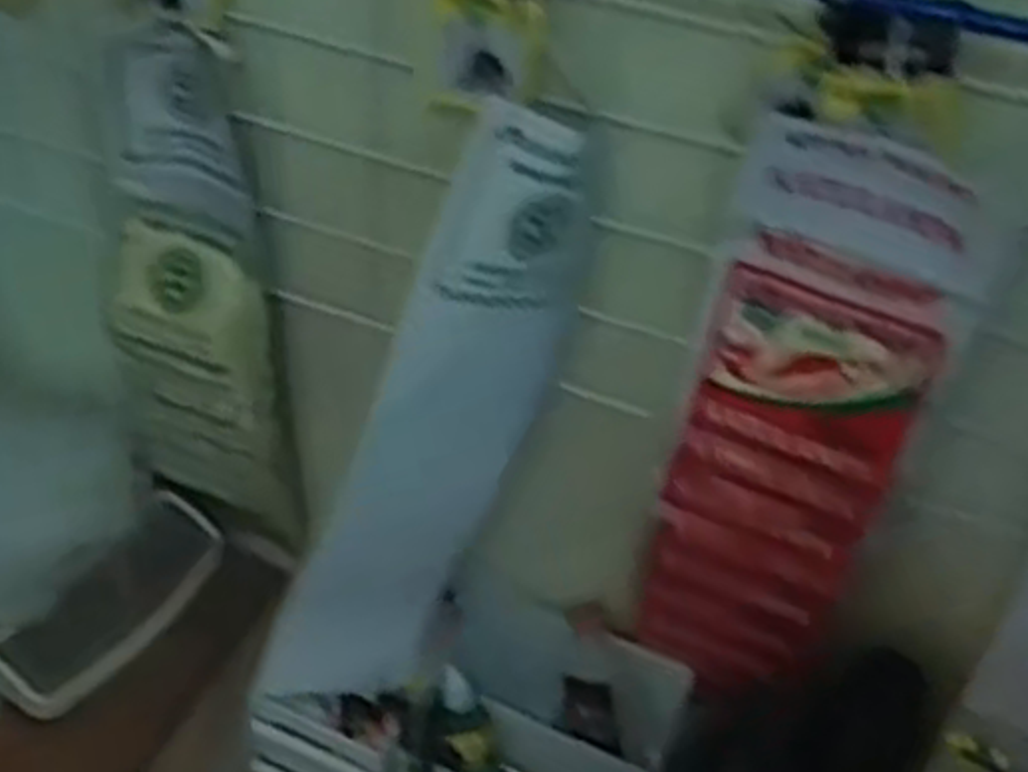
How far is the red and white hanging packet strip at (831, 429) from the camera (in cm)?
67.9
